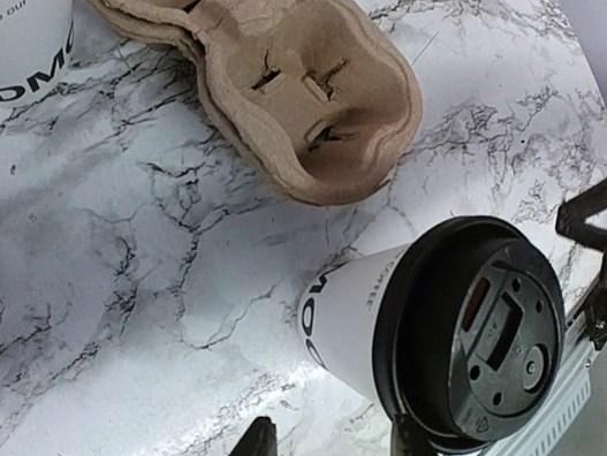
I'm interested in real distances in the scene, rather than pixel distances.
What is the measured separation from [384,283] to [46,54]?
174mm

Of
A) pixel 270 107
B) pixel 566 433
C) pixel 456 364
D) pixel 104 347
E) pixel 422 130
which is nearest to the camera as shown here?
pixel 456 364

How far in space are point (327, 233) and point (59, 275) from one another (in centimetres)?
15.0

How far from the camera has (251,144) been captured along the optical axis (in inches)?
6.22

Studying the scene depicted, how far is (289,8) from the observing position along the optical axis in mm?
171

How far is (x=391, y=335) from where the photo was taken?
0.358ft

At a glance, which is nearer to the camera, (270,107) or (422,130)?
(270,107)

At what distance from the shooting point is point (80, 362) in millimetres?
166

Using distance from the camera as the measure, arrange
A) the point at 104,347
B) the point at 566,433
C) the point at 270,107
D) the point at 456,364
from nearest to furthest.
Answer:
the point at 456,364, the point at 104,347, the point at 270,107, the point at 566,433

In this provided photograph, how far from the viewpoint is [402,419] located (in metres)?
0.084

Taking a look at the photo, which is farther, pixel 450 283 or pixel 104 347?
pixel 104 347

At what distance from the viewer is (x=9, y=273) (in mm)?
157

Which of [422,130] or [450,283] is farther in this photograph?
[422,130]

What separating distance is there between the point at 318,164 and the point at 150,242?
9.6cm

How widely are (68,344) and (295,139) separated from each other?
6.34 inches

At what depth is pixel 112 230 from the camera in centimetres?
18.1

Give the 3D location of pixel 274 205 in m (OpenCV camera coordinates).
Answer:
(-0.016, -0.012, 0.216)

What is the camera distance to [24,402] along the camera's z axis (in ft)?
0.494

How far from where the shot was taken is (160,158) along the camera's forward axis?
195 millimetres

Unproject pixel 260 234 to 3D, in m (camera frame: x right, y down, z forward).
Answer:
(-0.023, 0.003, 0.212)

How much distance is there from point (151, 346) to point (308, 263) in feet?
0.320

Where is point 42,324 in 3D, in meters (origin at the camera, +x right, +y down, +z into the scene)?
(-0.131, 0.047, 0.161)

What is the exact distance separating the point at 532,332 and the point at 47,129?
0.240 meters
